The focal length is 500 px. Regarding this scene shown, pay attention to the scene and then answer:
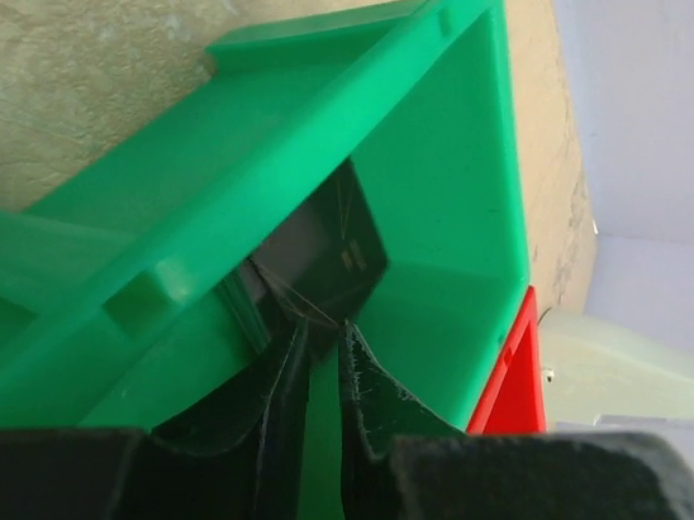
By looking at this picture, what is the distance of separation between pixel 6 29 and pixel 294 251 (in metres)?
0.10

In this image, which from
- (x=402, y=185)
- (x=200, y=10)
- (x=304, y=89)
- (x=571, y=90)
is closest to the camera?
(x=304, y=89)

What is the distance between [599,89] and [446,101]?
47.9 cm

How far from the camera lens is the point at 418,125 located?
0.503 feet

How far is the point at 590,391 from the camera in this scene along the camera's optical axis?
0.51 metres

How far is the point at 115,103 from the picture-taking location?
0.13 m

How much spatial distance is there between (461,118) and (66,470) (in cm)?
13.7

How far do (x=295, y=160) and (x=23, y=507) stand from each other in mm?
58

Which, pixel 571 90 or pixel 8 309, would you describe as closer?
pixel 8 309

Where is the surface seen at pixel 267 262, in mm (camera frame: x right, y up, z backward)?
(-27, -1, -168)

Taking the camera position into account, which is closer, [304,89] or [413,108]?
[304,89]

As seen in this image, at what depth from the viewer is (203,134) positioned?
0.385ft

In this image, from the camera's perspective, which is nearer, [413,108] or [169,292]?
[169,292]

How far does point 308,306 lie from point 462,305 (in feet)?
0.19

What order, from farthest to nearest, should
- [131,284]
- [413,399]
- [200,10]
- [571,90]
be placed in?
[571,90] → [200,10] → [413,399] → [131,284]

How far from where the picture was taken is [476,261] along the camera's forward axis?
0.605 ft

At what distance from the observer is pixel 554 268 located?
1.850 ft

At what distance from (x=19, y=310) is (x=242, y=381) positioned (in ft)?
0.13

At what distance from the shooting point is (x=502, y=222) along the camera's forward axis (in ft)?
0.55

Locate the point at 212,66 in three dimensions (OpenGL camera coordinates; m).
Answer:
(-0.042, 0.061, -0.153)

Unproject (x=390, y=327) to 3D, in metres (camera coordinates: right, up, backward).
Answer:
(0.017, -0.026, -0.189)

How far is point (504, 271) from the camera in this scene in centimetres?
18.2

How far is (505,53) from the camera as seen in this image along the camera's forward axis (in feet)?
0.44
